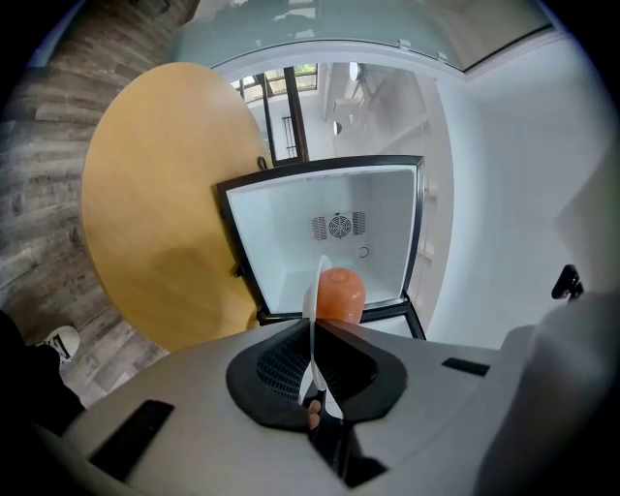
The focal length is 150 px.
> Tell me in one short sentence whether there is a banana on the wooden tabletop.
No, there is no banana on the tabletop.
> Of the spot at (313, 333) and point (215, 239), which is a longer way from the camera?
point (215, 239)
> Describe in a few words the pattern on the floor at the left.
Grey-brown wood-grain planks
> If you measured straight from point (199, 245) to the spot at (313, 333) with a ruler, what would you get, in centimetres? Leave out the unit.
27.1
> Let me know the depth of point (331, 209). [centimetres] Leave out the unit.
50.9
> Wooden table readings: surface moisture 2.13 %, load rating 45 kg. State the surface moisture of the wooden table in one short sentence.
The wooden table's surface moisture is 2.13 %.
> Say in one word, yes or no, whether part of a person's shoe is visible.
Yes
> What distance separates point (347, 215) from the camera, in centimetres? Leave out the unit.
51.8
